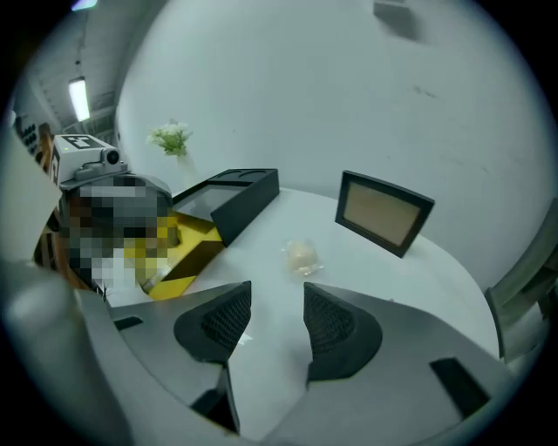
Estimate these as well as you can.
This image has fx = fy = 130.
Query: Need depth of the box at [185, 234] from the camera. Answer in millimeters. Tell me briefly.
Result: About 277 mm.
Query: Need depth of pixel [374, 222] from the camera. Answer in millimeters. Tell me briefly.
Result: The camera is 201 mm from pixel [374, 222].
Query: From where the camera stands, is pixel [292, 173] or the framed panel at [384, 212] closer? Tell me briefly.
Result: The nearer one is the framed panel at [384, 212].
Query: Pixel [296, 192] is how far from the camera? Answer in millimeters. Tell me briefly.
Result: Looks like 410 mm.
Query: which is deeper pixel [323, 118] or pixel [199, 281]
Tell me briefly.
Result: Pixel [323, 118] is farther.
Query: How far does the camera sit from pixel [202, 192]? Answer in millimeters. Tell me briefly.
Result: 333 mm or so.
